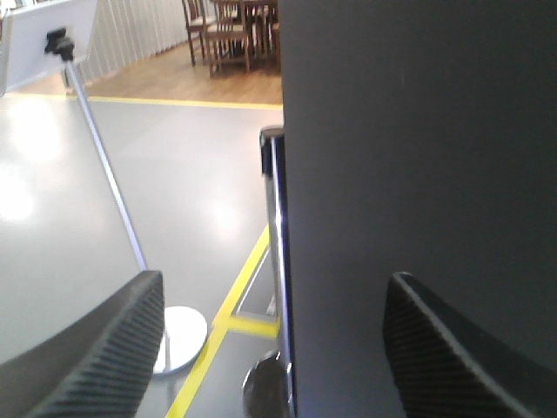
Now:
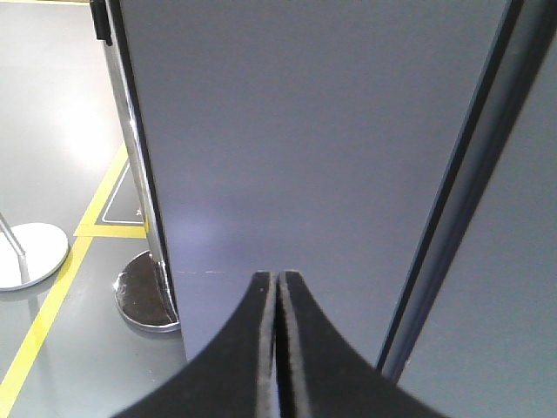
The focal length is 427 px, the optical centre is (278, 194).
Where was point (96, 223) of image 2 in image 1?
[232, 314]
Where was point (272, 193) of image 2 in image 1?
hidden
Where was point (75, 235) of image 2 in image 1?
[213, 324]
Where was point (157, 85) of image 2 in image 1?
[319, 257]
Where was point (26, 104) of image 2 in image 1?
[185, 195]
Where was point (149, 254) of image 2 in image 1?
[276, 357]
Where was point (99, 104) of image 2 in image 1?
[243, 198]
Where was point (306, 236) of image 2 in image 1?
hidden
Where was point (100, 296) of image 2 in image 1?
[229, 392]
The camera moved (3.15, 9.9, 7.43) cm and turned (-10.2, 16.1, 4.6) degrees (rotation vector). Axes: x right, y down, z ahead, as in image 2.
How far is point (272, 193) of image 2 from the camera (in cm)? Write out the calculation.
In image 1: hidden, so can't triangulate
Estimated depth ≈ 54.4 cm
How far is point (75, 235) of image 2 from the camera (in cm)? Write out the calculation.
In image 1: (213, 324)
Lens distortion: small
Corrected for the turn = (213, 324) rotated by (10.2, -16.1, -4.6) degrees = (95, 261)
Parallax in y = 261 − 235 = 26 px
Pixels from centre = 261 − 194 = 67 px
Depth = (focal length × move down − pixels from centre × move ahead) / parallax = (427 × 9.9 − 67 × 7.43) / 26 = (4227.3 − 497.81) / 26 = 3729.49 / 26 = 143.4 cm
